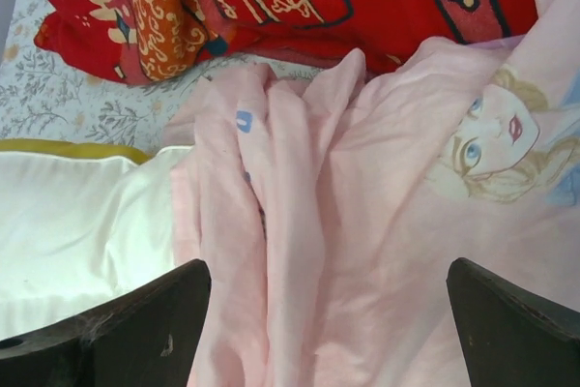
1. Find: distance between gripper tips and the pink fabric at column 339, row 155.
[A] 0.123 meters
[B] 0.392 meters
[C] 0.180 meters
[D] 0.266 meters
[A] 0.123 meters
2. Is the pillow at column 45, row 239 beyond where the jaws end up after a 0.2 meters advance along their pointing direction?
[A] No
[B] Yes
[A] No
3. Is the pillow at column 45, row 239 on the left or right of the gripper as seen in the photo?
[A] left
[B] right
[A] left
